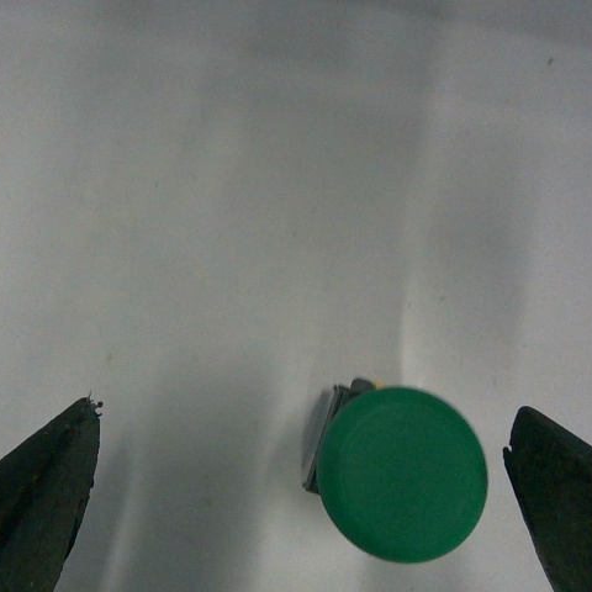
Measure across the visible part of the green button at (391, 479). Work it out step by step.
Physical size ≈ 3.7 cm
Opposite edges: (378, 558), (408, 388)
Apparent size = sqrt((408 - 378)^2 + (558 - 388)^2) = 173 px
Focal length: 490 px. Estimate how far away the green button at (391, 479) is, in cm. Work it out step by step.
Distance from the camera = focal length * physical size / apparent size = 490 * 3.7 / 173 = 10.5 cm
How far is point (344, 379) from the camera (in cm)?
18.9
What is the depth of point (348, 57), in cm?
22.5
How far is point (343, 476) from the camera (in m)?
0.108
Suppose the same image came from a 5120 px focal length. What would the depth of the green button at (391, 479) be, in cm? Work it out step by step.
Distance from the camera = focal length * physical size / apparent size = 5120 * 3.7 / 173 = 109.5 cm
